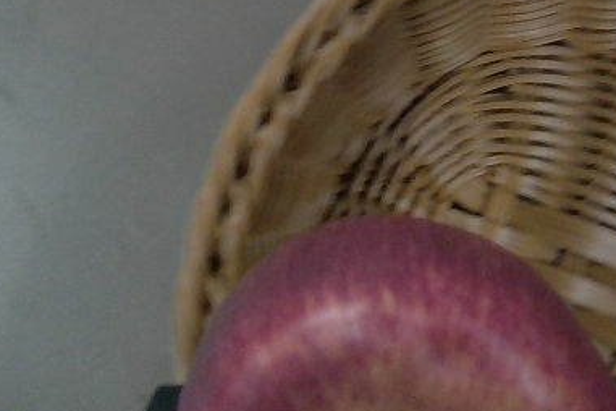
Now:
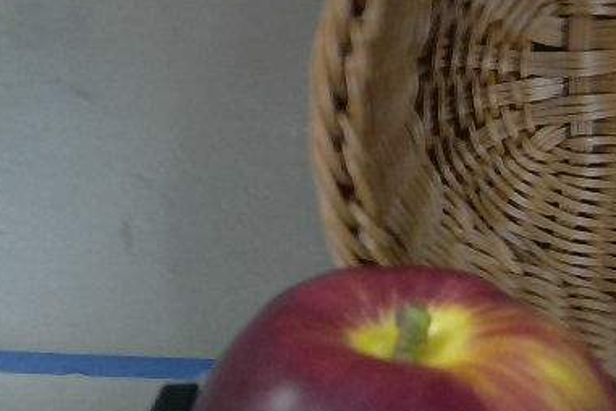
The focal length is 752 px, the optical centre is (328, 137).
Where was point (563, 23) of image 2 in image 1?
[486, 190]
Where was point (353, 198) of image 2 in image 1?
[218, 274]
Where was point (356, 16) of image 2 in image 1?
[286, 92]
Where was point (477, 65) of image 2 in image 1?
[393, 202]
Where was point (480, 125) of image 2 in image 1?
hidden
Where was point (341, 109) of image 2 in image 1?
[239, 178]
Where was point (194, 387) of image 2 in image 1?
on the gripper
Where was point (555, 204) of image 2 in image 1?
hidden
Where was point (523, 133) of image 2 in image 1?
hidden
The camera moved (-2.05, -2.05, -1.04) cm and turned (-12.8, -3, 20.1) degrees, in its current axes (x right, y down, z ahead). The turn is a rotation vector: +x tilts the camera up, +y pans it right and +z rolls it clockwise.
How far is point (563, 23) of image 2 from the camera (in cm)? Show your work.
Same point in image 1: (486, 190)
Lens distortion: small
Corrected for the turn = (486, 190) rotated by (12.8, 3, -20.1) degrees = (509, -43)
Disparity in y = -43 - 23 = -66 px
Pixels from centre = -43 - 137 = -180 px
Depth = (focal length × move down - pixels from centre × move ahead) / disparity = (752 × (-2.05) - (-180) × (-1.04)) / (-66) = (-1541.6 - 187.2) / (-66) = -1728.8 / (-66) = 26.2 cm
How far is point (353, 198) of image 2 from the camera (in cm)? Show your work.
Same point in image 1: (218, 274)
Lens distortion: small
Corrected for the turn = (218, 274) rotated by (12.8, 3, -20.1) degrees = (283, 129)
Disparity in x = 283 - 353 = -70 px
Pixels from centre = 283 - 328 = -45 px
Depth = (focal length × move right - pixels from centre × move ahead) / disparity = (752 × (-2.05) - (-45) × (-1.04)) / (-70) = (-1541.6 - 46.8) / (-70) = -1588.4 / (-70) = 22.7 cm
